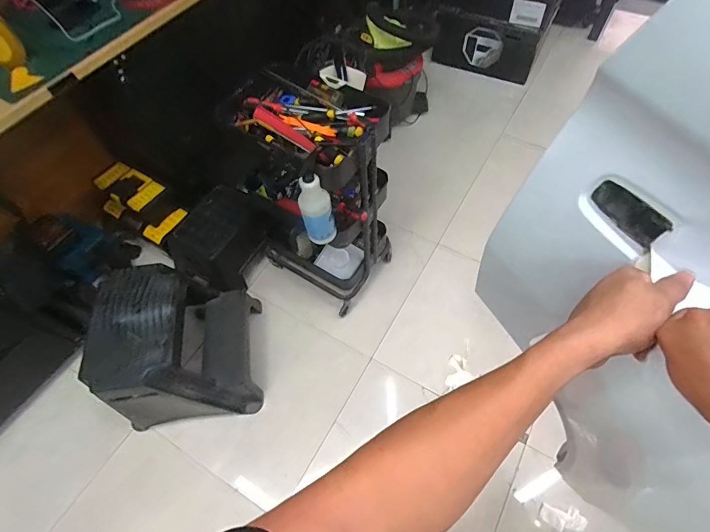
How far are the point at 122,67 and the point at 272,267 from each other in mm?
875

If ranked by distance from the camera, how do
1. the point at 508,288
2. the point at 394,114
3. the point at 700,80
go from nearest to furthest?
the point at 700,80
the point at 508,288
the point at 394,114

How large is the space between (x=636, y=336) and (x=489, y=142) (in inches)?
76.24

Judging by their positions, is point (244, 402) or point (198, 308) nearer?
point (244, 402)

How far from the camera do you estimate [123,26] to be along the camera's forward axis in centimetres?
114.1

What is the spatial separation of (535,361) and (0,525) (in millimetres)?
1919

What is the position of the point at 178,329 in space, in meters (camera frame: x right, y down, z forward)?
(-0.545, 0.196, 1.254)

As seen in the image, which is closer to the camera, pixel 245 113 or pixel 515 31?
pixel 245 113

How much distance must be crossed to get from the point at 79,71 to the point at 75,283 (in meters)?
0.73

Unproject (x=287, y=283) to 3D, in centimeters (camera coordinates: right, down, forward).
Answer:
(-28.9, 7.6, 172.0)

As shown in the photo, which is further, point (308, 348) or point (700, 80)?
point (308, 348)

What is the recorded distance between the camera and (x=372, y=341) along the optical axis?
1590 mm

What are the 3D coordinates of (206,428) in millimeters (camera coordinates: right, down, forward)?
(-552, 603, 1507)

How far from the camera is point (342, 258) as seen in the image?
4.924 ft

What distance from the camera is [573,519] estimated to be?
123.9cm

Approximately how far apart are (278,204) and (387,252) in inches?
19.40

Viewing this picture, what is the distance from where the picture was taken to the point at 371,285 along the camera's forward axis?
1715 millimetres

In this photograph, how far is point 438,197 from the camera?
190.3 centimetres

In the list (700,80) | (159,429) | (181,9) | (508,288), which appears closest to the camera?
(700,80)

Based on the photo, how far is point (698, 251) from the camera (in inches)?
14.67

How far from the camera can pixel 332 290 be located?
1.62 m

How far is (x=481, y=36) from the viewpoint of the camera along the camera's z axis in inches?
88.58

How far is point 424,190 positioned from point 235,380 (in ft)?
3.88
